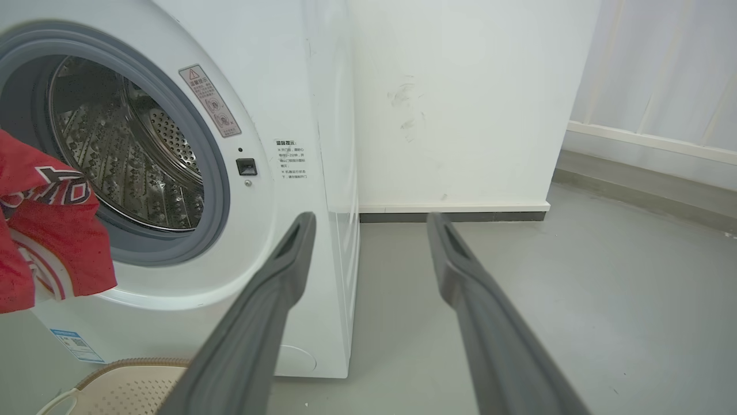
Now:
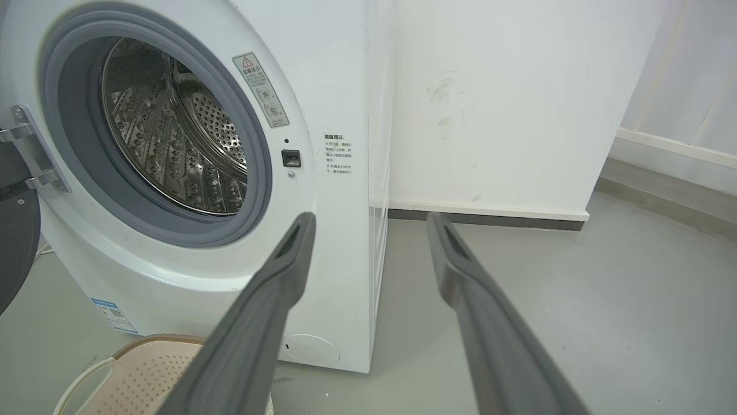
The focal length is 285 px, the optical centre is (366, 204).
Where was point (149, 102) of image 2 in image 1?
[104, 121]
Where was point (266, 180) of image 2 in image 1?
[223, 190]
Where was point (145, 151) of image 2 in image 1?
[102, 171]
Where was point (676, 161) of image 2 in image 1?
[626, 149]
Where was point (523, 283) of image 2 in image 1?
[493, 274]
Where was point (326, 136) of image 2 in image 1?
[278, 142]
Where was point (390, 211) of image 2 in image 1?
[361, 215]
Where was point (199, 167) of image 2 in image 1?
[161, 184]
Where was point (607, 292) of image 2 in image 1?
[571, 276]
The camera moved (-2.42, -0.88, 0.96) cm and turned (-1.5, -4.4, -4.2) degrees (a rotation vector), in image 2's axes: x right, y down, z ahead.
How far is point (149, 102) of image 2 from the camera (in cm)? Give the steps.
Same point in image 1: (104, 121)
Lens distortion: too large to triangulate
Depth by eye ~ 64.2 cm
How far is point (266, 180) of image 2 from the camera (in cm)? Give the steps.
Same point in image 1: (223, 190)
Lens distortion: small
With the camera's turn undone = (223, 190) rotated by (1.5, 4.4, 4.2) degrees = (251, 174)
Disparity in x = 251 - 266 = -15 px
Pixels from centre = 251 - 366 = -115 px
Depth = (focal length * move right - pixels from centre * move ahead) / disparity = (285 * (-2.42) - (-115) * 0.96) / (-15) = (-689.7 - (-110.4)) / (-15) = -579.3 / (-15) = 38.6 cm
